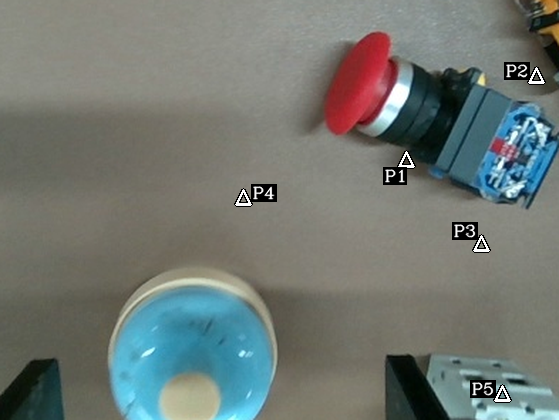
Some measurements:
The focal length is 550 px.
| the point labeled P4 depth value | 215 mm |
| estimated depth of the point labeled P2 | 216 mm |
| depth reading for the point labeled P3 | 230 mm |
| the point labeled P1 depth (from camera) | 218 mm |
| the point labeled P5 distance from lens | 209 mm |
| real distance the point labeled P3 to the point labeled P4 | 99 mm |
